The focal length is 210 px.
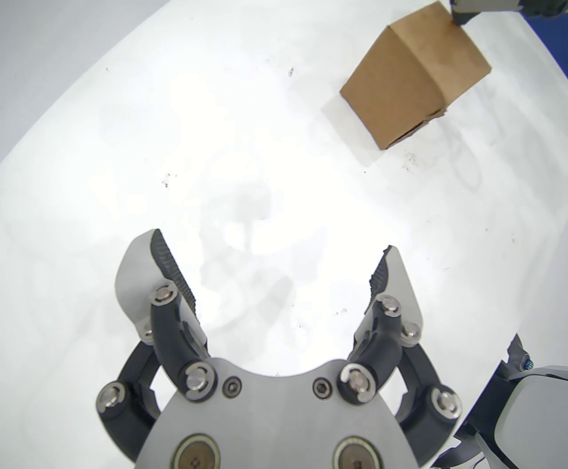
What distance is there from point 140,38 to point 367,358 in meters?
0.324

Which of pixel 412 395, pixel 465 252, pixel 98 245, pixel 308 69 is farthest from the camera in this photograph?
pixel 465 252

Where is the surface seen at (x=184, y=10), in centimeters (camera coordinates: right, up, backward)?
(-9.8, 24.5, -20.8)

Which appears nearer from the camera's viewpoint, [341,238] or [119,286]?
[119,286]

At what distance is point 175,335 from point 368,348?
61mm

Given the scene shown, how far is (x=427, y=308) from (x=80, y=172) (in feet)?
1.288

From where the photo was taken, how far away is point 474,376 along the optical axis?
251mm

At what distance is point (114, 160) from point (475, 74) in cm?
33.2

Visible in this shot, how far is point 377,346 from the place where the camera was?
66mm

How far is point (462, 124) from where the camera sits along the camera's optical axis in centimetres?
25.7

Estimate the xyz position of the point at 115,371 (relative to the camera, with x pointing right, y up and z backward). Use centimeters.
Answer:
(-15.2, -12.5, -19.0)

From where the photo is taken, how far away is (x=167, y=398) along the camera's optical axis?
19.6cm

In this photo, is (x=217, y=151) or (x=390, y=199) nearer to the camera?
(x=217, y=151)

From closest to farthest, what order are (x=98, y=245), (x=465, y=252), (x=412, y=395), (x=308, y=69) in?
(x=412, y=395)
(x=98, y=245)
(x=308, y=69)
(x=465, y=252)

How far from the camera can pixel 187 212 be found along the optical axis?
0.669 ft

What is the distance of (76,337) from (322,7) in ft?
1.450

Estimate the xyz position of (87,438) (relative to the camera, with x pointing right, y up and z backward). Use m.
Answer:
(-0.187, -0.196, -0.183)

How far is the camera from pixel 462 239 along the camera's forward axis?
0.825ft

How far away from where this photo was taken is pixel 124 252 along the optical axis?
0.638 feet

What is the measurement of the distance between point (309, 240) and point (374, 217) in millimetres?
80

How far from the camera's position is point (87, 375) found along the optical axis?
0.610ft

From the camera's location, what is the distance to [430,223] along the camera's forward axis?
0.245 m
